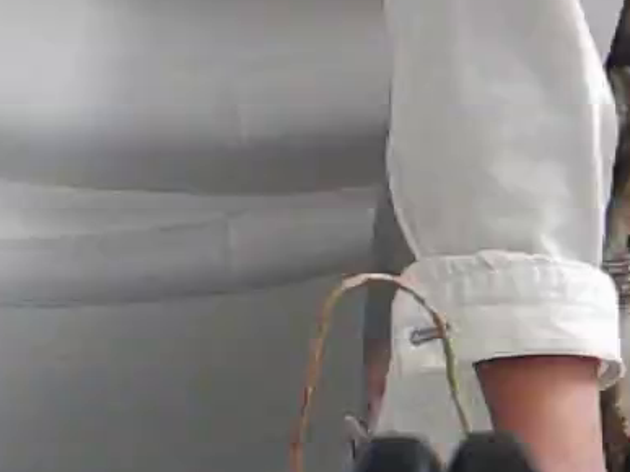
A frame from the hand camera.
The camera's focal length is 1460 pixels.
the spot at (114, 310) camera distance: 1.145 m
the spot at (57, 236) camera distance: 1.109 m
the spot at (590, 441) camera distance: 0.730 m
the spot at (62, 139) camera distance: 1.091 m
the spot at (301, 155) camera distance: 1.192 m
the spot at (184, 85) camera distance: 1.127 m
